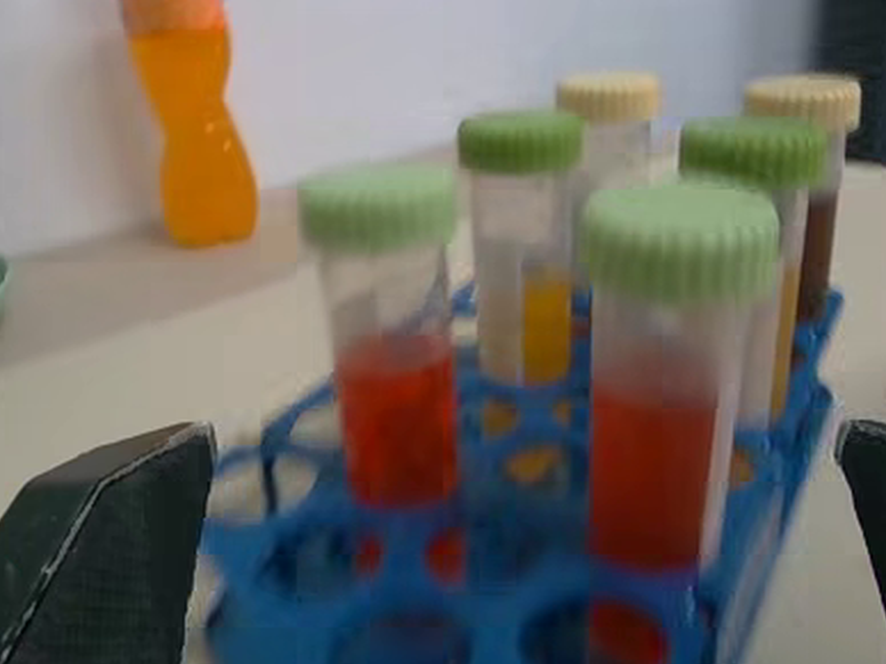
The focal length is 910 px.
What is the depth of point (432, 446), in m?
0.210
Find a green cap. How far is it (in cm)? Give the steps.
Position in the image: (688, 240)
Edges: (583, 241), (777, 241)
Size in pixels = 777 − 583 = 194 px
Real size ≈ 3.3 cm
Distance from the camera = focal length × real size ÷ size in pixels = 910 × 3.3 ÷ 194 = 15.5 cm
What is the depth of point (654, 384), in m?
0.166
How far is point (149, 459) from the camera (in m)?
0.084
